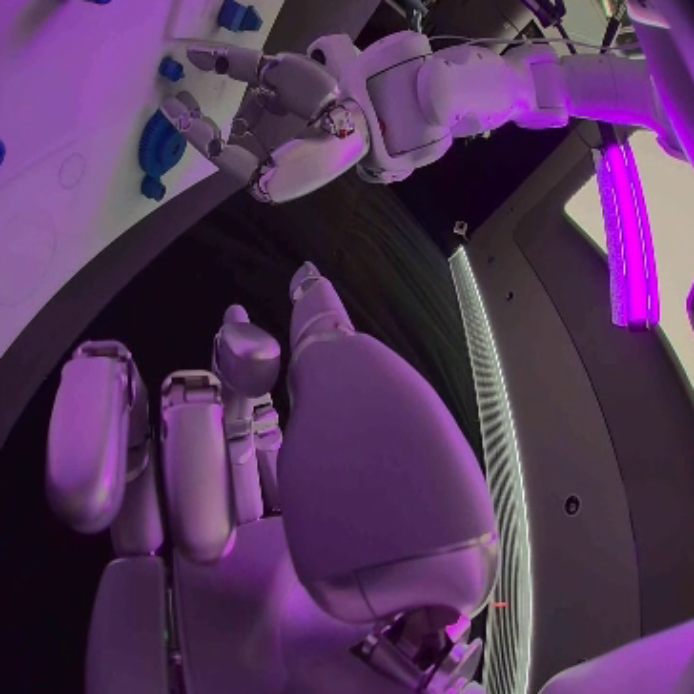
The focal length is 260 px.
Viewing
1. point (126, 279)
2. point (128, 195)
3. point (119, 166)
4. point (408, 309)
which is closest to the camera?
point (119, 166)

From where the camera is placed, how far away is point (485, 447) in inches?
71.34

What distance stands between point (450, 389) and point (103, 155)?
182.0 cm

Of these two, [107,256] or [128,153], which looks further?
[107,256]

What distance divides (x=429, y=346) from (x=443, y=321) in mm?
508

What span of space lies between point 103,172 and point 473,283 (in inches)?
120.57

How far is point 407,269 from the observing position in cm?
188.0

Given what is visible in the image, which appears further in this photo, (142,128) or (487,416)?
(487,416)

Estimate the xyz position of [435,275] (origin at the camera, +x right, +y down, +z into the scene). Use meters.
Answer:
(0.879, -0.561, 2.451)

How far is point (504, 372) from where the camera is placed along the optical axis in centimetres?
199.0

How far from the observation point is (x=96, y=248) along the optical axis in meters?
0.162

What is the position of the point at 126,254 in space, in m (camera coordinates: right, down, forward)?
(-0.261, -0.095, 0.228)

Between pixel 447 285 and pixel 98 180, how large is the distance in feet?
9.400

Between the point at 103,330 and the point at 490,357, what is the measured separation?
250.9cm

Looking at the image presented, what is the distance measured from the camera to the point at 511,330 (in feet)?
6.822

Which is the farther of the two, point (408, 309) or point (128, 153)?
point (408, 309)

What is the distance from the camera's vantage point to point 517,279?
2.217 m

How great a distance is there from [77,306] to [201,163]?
0.214m

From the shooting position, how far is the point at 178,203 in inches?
11.63

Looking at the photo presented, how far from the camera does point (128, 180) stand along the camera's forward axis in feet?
0.530

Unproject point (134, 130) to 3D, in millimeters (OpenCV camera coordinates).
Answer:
(-166, -149, 135)

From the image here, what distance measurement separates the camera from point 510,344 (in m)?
2.046

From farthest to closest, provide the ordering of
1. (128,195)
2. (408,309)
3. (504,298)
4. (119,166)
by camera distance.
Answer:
1. (504,298)
2. (408,309)
3. (128,195)
4. (119,166)
